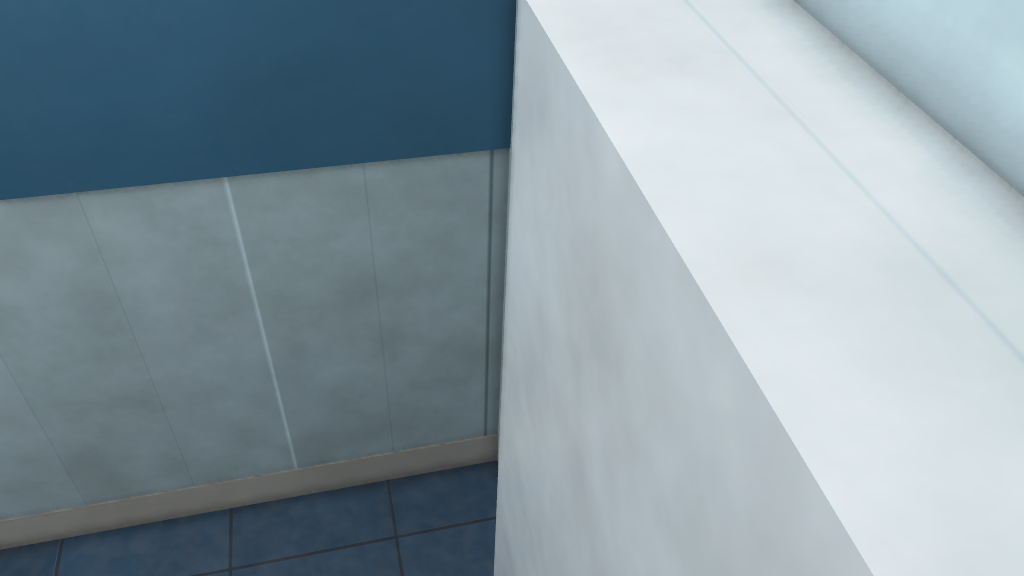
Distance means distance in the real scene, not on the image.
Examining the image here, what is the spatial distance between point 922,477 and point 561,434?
0.333 metres

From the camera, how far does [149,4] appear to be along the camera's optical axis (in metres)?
1.088

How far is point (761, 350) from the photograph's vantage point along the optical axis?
11.39 inches

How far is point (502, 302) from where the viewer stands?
5.361 ft

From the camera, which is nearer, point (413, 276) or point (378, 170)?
point (378, 170)

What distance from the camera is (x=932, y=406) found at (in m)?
0.273

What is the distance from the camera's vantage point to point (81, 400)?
5.056 ft

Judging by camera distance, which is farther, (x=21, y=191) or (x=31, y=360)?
(x=31, y=360)

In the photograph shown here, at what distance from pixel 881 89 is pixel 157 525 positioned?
1829 millimetres

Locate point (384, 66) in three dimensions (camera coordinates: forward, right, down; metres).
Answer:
(1.227, -0.193, -0.336)

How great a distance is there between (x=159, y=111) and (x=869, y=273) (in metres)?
1.120

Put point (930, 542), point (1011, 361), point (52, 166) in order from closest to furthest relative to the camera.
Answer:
point (930, 542)
point (1011, 361)
point (52, 166)

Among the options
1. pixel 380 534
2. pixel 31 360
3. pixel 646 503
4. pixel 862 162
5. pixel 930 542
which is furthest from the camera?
pixel 380 534

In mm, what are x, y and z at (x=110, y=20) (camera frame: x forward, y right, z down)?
(1089, -540, -360)

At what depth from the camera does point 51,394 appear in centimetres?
151.3

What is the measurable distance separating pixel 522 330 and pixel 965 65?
0.364 m

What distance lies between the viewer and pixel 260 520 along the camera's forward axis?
1845 millimetres

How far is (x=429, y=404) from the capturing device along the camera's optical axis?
70.62 inches

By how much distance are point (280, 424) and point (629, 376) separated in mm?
1445

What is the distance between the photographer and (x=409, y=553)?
1799 millimetres

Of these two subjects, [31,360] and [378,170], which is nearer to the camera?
[378,170]

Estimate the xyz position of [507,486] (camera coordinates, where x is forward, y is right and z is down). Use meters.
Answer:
(0.830, -0.005, 0.203)

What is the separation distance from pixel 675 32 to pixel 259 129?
0.915m
